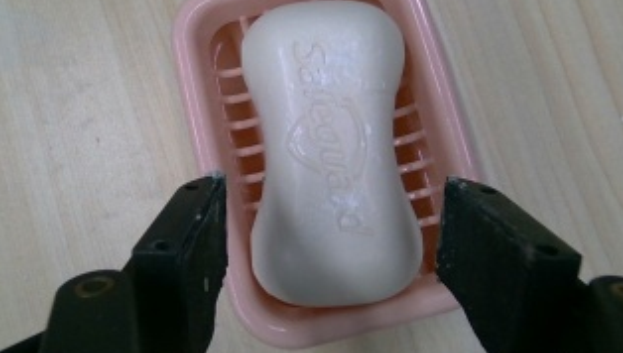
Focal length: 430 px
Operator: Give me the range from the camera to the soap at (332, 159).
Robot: The depth at the soap at (332, 159) is 4.7 inches.
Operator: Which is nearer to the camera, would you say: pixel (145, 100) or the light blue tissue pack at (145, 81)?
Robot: I can't tell, because I don't see any light blue tissue pack.
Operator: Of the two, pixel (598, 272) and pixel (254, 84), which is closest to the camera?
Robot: Of the two, pixel (598, 272) and pixel (254, 84), the one nearest the camera is pixel (254, 84).
